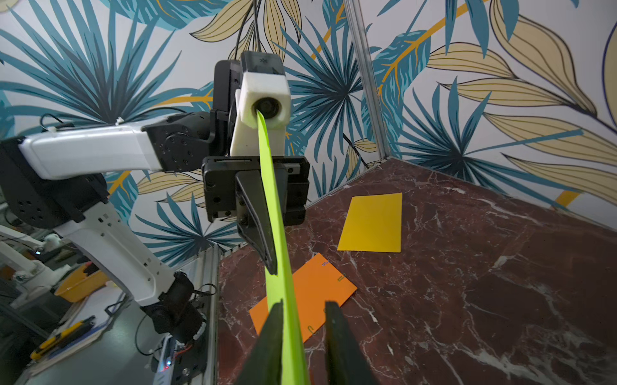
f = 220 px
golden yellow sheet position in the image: (371, 222)
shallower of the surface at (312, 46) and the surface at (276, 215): the surface at (276, 215)
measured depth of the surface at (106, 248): 35.9 cm
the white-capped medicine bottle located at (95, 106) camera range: no white-capped medicine bottle visible
